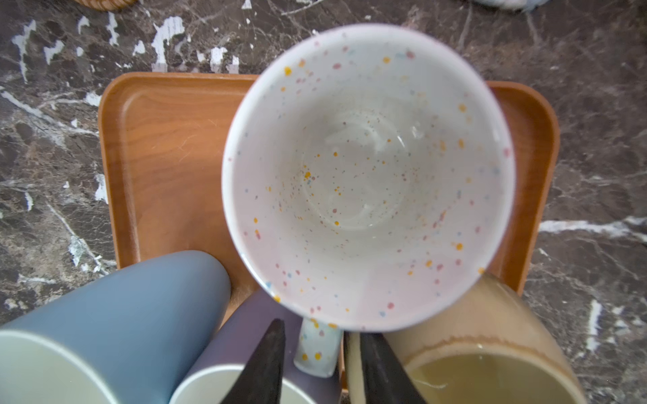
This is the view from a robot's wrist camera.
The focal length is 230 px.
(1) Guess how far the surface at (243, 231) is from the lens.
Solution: ~8.0 cm
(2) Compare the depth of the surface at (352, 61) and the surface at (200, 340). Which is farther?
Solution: the surface at (200, 340)
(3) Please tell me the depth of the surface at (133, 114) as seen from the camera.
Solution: ~17.4 cm
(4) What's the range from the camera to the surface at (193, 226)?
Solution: ~18.6 cm
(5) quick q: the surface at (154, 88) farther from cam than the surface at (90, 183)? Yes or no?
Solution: no
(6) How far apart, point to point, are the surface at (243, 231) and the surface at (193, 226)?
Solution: ~13.2 cm
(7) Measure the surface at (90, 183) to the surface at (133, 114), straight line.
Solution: ~7.6 cm
